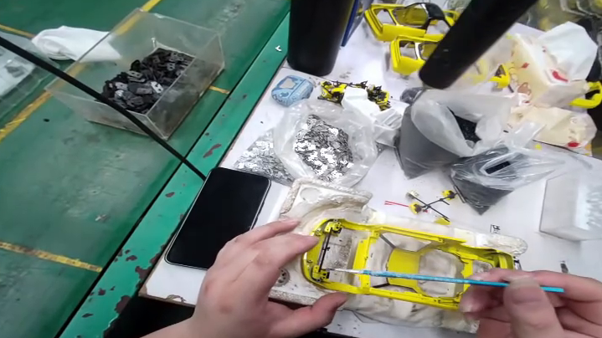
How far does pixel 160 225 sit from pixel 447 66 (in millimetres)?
355

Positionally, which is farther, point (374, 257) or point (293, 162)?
point (293, 162)

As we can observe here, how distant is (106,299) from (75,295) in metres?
0.03

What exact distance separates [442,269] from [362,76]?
432 millimetres

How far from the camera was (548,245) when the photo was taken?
341 mm

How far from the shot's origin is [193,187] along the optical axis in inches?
13.89

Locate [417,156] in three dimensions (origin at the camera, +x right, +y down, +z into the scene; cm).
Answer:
(16.2, -2.0, 36.5)

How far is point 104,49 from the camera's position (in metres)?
0.45

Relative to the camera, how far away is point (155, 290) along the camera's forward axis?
0.27 metres

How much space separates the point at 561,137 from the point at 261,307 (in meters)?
0.56

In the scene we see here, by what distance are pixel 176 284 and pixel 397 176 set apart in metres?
0.34

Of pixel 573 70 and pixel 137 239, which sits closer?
pixel 137 239

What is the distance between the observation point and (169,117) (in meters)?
0.39

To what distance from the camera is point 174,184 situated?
1.156 feet

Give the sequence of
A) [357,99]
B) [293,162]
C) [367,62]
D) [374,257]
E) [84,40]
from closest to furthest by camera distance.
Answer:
[374,257] → [293,162] → [357,99] → [84,40] → [367,62]

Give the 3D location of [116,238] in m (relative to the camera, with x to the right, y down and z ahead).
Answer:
(-0.211, 0.108, 0.307)

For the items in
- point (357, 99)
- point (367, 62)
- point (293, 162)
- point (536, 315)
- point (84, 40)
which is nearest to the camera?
point (536, 315)

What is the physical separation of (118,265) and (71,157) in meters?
0.19

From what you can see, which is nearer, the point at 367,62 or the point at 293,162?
the point at 293,162

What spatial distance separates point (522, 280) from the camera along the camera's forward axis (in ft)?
0.45

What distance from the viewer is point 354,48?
0.55 metres

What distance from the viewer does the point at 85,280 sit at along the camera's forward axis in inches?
10.99

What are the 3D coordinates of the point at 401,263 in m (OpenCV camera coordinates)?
(0.123, 0.152, 0.289)
